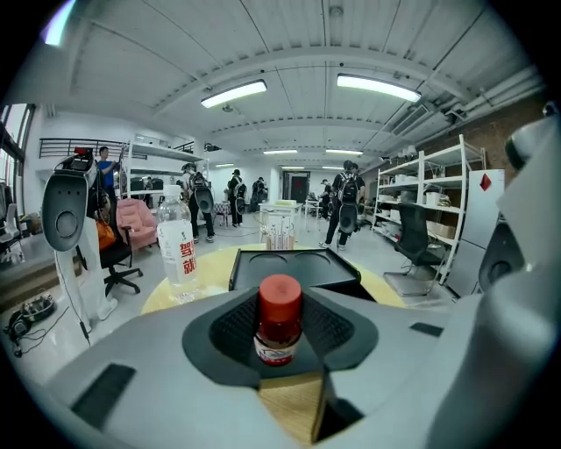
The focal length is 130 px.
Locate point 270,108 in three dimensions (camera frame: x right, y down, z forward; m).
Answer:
(-0.240, -2.540, 2.338)

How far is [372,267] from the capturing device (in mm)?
1730

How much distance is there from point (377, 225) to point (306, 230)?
258.8 centimetres

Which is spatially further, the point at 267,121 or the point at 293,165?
the point at 293,165

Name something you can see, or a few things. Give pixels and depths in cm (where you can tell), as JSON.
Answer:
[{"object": "box", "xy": [294, 268], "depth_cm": 25.6}, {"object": "clear water bottle", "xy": [178, 249]}, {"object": "red label", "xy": [279, 320]}]

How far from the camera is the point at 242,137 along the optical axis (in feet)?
12.248

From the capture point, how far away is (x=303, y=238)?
2990mm

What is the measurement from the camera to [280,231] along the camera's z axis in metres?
0.487

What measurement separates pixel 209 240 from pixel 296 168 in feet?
13.333

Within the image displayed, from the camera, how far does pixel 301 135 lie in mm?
3619

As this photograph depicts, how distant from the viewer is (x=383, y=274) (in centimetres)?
147.9

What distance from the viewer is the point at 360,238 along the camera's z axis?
3.091 m

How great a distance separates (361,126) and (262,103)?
2301mm

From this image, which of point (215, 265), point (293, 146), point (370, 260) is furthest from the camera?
point (293, 146)

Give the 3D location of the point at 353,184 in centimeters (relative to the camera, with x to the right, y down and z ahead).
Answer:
(121.8, -67.3, 202.2)

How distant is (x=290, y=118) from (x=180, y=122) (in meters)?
2.819

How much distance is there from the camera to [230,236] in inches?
107.87

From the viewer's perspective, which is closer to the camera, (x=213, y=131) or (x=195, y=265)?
(x=195, y=265)
